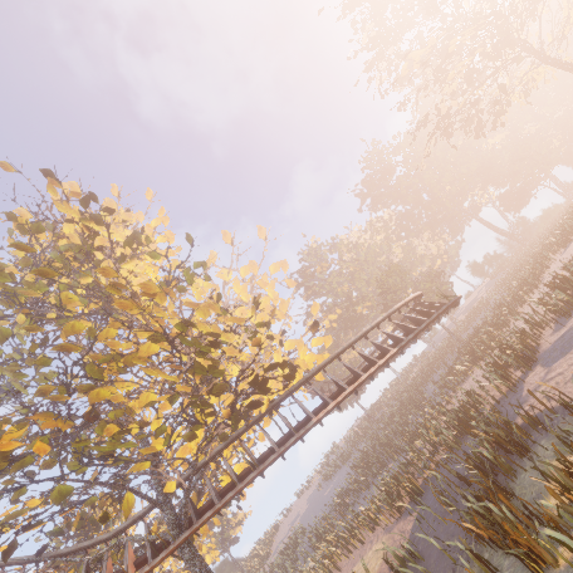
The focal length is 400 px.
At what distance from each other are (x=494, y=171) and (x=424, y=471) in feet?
180

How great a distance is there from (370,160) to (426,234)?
2136 centimetres

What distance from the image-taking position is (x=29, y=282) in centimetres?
1539

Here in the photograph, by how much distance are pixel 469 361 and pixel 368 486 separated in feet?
40.8

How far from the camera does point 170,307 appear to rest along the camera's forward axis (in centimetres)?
1257

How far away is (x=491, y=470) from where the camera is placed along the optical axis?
11.0 m

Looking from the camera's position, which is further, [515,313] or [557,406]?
[515,313]

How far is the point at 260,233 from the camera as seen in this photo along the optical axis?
16.7 meters

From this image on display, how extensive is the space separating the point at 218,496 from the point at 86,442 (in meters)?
6.66

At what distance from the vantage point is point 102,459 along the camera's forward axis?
1181 cm

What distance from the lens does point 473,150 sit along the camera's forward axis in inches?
2402

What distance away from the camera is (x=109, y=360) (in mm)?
12050

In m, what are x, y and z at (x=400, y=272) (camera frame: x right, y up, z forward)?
(12.83, 1.59, 43.59)

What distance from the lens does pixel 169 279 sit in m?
13.4

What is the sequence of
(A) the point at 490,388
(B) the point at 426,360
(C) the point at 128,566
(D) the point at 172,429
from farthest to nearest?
(B) the point at 426,360 > (A) the point at 490,388 > (C) the point at 128,566 > (D) the point at 172,429

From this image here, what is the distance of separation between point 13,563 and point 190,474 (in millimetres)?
6996

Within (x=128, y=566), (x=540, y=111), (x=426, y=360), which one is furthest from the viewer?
(x=540, y=111)

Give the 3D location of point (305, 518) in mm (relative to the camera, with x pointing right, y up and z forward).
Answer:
(2544, -27302, 47124)

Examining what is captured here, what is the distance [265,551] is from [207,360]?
49.1 meters

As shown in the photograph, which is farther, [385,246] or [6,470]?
[385,246]

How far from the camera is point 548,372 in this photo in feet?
42.3

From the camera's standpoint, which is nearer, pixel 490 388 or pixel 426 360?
pixel 490 388

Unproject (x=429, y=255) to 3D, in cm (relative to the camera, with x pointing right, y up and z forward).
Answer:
(2178, 463, 5882)
